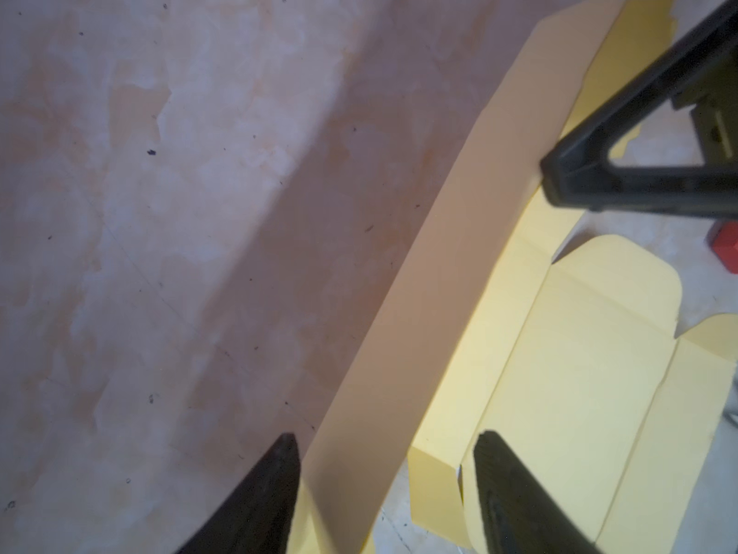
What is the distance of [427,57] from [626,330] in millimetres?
227

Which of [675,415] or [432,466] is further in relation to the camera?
[675,415]

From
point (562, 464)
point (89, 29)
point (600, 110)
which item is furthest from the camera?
point (562, 464)

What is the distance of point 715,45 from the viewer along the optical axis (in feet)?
0.242

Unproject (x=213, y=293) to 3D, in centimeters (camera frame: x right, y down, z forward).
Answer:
(-8.7, 0.9, 18.2)

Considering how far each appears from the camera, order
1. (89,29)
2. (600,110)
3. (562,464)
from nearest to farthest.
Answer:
(600,110) → (89,29) → (562,464)

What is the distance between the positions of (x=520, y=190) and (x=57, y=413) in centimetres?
24.1

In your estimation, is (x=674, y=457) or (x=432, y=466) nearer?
(x=432, y=466)

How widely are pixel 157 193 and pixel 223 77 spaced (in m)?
0.073

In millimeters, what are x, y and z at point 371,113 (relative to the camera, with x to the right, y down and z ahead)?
(2, -97, 196)

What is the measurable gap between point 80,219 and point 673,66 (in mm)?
255

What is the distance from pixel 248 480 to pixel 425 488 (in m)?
0.138

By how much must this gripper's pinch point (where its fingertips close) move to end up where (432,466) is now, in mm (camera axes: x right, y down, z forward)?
(34, 60, 96)

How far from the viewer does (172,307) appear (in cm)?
18.0

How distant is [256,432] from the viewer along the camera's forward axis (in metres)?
0.184

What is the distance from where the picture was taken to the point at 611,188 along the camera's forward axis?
8.4 centimetres

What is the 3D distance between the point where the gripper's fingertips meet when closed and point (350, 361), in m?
0.098

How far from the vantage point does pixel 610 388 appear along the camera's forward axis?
0.701 feet

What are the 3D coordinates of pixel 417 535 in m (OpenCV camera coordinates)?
(0.031, 0.152, 0.195)

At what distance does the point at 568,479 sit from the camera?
0.209m

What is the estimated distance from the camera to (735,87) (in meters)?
0.087

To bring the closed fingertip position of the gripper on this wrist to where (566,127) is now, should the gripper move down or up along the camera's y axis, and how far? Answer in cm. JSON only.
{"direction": "up", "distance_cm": 9.3}

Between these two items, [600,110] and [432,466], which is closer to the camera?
[600,110]

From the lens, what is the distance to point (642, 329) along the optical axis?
0.714 feet

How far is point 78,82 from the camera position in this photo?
176mm

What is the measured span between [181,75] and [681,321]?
37.4 centimetres

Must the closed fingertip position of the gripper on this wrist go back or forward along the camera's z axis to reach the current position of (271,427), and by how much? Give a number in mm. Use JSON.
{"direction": "forward", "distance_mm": 90}
